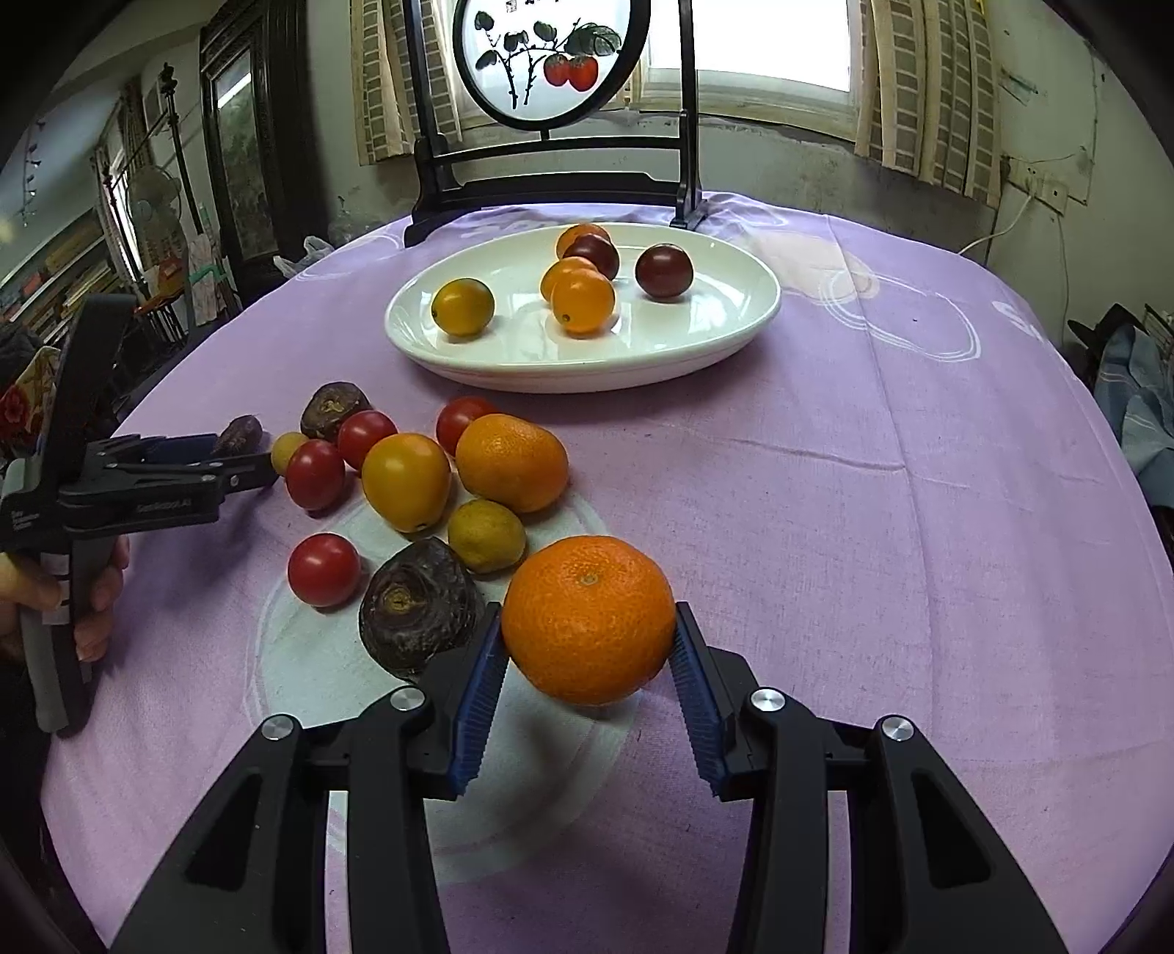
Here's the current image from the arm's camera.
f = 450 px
Estimate, in the real 3D scene, the distance from the white plate at x=523, y=349 to the fruit at x=588, y=614. Answer in cm. Reply in plain English.

The distance is about 19.5 centimetres.

Set the gripper width for the fruit at x=588, y=614: how wide is it, in cm? Reply in plain English.

Approximately 4.3 centimetres.

For this photo, is the white plate at x=523, y=349 or the fruit at x=588, y=614 closer to the camera? Reply in plain English.

the fruit

